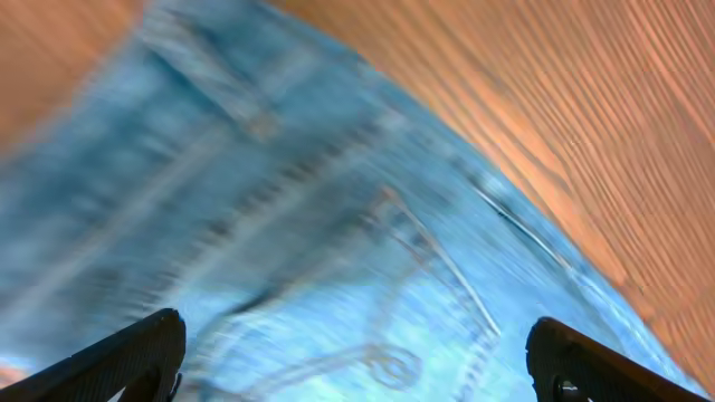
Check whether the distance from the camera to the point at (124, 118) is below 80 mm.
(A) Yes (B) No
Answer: B
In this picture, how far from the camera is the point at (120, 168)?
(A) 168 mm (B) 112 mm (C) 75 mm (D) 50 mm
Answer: A
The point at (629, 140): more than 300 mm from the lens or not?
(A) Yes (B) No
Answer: B
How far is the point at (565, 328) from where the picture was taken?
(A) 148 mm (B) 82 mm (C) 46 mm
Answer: B
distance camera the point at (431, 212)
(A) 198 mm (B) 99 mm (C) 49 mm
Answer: A
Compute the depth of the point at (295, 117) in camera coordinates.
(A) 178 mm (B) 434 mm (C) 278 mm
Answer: A
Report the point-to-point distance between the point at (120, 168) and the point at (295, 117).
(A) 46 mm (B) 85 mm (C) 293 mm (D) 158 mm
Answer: B
